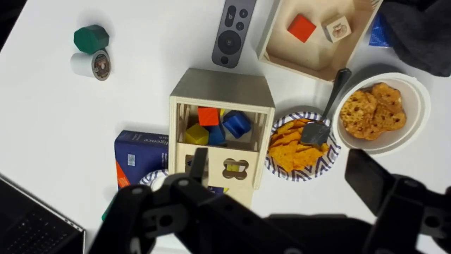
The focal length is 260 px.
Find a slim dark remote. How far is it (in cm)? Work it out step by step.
Location: (237, 12)
Endpoints: (219, 27), (245, 35)
Span in pixels = √((245 − 219)² + (35 − 27)²) = 27 px
True span ≈ 4.5 cm
Depth = focal length × true span / span in pixels = 260 × 4.5 / 27 = 43.3 cm
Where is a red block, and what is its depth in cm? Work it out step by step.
Location: (301, 28)
Endpoints: (292, 21), (310, 35)
Span in pixels = √((310 − 292)² + (35 − 21)²) = 23 px
True span ≈ 3.5 cm
Depth = focal length × true span / span in pixels = 260 × 3.5 / 23 = 39.6 cm
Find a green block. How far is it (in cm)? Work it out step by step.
Location: (91, 37)
Endpoints: (76, 46), (105, 31)
Span in pixels = √((105 − 76)² + (46 − 31)²) = 33 px
True span ≈ 5.3 cm
Depth = focal length × true span / span in pixels = 260 × 5.3 / 33 = 41.8 cm
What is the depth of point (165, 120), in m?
0.505
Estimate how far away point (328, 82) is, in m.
0.397
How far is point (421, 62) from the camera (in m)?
0.364
